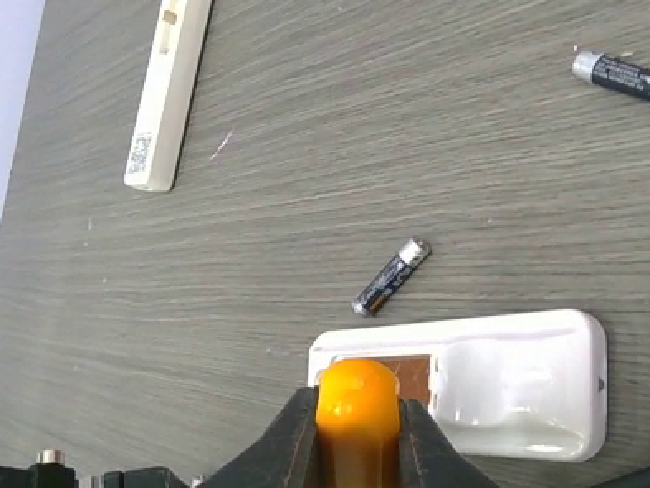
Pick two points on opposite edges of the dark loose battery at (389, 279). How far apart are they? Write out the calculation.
Physical span ≈ 4.3 cm
Endpoints: (359, 313), (425, 240)
Span in the image = sqrt((425 - 359)^2 + (313 - 240)^2) = 98 px
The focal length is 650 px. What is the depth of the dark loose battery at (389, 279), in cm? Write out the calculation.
Distance from the camera = focal length * physical span / span in the image = 650 * 4.3 / 98 = 28.5 cm
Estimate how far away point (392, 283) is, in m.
0.277
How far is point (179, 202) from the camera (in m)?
0.427
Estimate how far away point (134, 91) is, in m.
0.507
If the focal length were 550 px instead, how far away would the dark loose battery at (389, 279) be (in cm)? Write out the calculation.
Distance from the camera = focal length * physical span / span in the image = 550 * 4.3 / 98 = 24.1 cm
